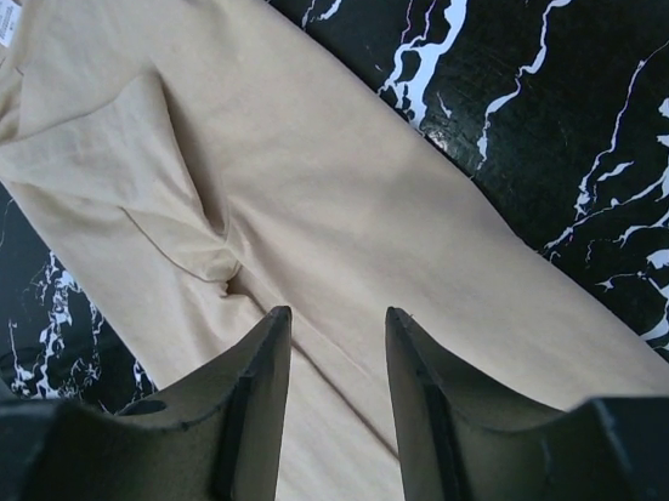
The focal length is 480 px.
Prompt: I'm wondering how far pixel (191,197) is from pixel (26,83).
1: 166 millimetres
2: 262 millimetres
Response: 1

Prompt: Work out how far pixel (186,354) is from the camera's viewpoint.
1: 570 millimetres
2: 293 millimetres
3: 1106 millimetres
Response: 2

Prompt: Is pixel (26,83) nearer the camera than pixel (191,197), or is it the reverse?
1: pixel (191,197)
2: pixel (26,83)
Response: 1

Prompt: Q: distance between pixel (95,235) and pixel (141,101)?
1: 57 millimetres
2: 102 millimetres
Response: 2

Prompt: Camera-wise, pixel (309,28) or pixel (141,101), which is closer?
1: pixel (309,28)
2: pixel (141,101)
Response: 1

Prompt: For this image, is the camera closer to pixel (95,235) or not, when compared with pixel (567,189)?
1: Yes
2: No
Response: 2

